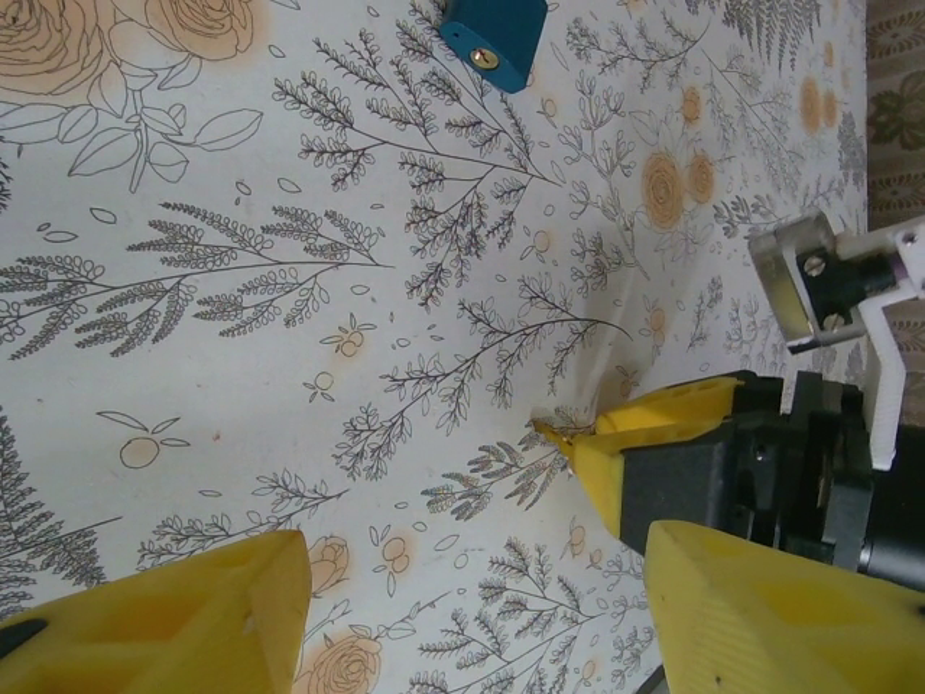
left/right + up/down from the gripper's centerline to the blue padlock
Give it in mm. right: 6 millimeters; up: 84 millimeters
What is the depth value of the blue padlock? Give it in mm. 191 millimeters
